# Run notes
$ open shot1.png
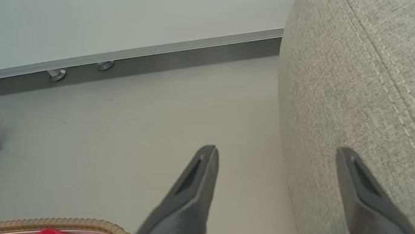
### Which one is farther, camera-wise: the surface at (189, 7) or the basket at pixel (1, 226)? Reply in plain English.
Between the surface at (189, 7) and the basket at pixel (1, 226), the greater distance from the camera belongs to the surface at (189, 7).

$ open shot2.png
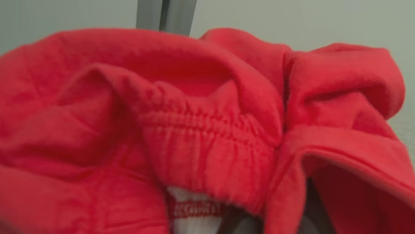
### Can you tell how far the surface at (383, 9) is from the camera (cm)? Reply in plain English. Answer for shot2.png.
From where the picture was taken, the surface at (383, 9) is about 54 centimeters away.

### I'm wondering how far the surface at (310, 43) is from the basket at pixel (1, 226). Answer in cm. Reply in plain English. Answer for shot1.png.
As the crow flies, the basket at pixel (1, 226) to the surface at (310, 43) is 36 centimeters.

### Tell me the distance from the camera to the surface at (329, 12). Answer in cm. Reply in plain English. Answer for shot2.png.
The surface at (329, 12) is at a depth of 52 centimeters.

